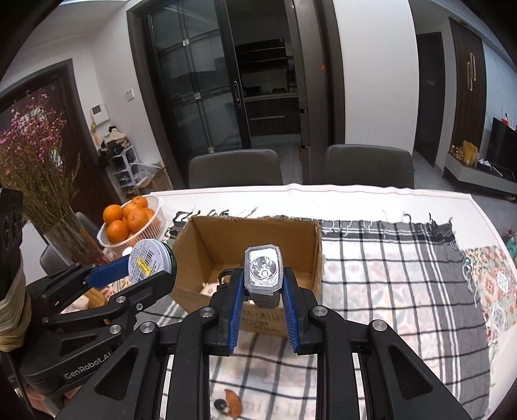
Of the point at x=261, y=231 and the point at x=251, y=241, the point at x=251, y=241 is lower.
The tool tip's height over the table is 10 inches.
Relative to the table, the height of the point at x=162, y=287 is 10 inches.
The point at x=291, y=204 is 0 inches above the table.
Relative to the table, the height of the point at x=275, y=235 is 5 inches.
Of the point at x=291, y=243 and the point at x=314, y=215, the point at x=291, y=243 is higher.
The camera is 15 inches above the table.
